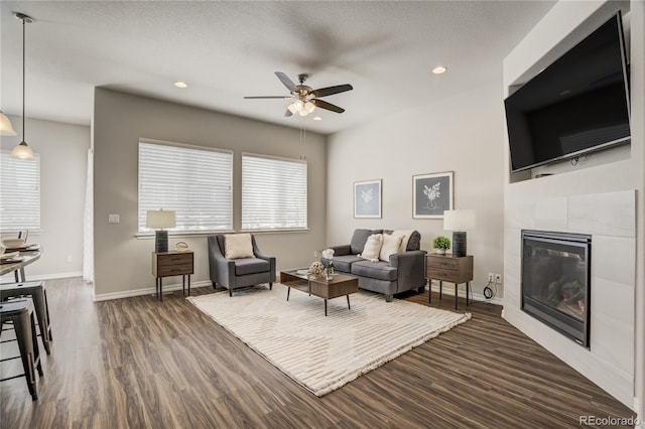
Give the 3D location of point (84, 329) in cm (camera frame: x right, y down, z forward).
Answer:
(-261, 126, 342)

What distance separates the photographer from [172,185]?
523 cm

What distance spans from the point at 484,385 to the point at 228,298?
347cm

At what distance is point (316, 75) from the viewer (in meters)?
4.10

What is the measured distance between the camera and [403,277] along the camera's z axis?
4.50 meters

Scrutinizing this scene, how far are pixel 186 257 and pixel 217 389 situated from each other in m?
2.88

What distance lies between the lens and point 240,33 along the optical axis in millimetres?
3145

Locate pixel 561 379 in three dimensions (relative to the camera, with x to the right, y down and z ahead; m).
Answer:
(1.80, 1.24, 2.35)

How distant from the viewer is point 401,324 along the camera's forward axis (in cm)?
349

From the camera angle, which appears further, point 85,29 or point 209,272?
point 209,272

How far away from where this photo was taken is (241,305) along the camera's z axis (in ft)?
14.0

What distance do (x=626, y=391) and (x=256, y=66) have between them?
4.47 metres

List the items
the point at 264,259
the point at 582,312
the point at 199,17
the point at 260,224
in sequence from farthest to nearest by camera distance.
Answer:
the point at 260,224, the point at 264,259, the point at 199,17, the point at 582,312

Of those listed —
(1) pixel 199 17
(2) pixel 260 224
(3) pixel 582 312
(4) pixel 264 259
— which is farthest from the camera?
(2) pixel 260 224

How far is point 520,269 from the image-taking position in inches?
131

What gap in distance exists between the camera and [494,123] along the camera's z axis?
4.35 meters

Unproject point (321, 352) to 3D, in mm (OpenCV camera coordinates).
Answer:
(-4, 1233, 2777)

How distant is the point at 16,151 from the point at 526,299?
5668 mm

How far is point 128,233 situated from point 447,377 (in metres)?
4.75

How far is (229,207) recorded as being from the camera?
580cm

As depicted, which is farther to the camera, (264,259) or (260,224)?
(260,224)

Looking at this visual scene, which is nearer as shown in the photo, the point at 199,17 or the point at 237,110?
the point at 199,17

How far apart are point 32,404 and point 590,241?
13.4 ft
